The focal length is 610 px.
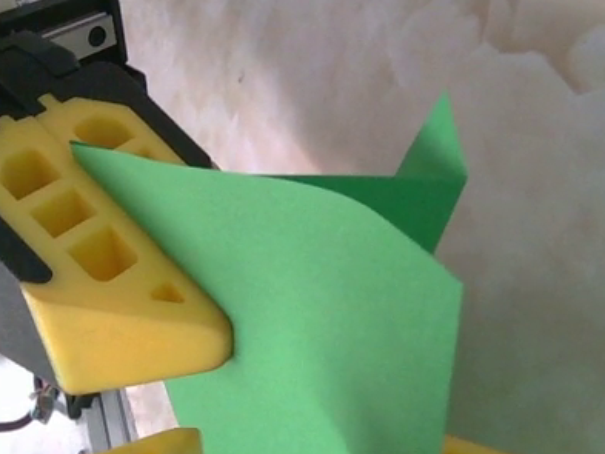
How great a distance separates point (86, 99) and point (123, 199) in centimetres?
3.0

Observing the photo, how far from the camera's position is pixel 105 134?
13.5cm

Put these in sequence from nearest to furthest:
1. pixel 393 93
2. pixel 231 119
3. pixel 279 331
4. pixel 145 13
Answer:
pixel 279 331, pixel 393 93, pixel 231 119, pixel 145 13

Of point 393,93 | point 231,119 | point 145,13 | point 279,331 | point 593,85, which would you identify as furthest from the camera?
point 145,13

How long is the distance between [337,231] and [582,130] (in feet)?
0.25

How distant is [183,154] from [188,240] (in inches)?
1.17

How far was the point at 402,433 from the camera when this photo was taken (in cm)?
8.1

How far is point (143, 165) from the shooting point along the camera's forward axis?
10.9 cm

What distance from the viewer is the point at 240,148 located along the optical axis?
10.44 inches

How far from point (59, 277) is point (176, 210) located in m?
0.03

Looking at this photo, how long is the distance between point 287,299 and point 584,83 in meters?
0.09

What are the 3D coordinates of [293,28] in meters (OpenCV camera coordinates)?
(-0.004, -0.079, 0.241)

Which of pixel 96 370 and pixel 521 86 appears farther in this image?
pixel 521 86

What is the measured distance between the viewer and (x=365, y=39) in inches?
7.90

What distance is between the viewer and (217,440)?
145 millimetres

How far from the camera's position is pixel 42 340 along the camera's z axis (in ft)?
0.38

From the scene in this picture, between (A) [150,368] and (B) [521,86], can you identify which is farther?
(B) [521,86]

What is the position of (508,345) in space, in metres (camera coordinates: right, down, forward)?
(0.048, 0.028, 0.142)

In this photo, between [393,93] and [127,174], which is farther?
[393,93]

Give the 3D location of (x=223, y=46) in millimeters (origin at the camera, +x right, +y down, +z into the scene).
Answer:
(-38, -87, 293)

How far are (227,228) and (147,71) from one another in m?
0.31

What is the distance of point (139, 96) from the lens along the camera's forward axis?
0.14 metres

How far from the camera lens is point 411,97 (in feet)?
0.59
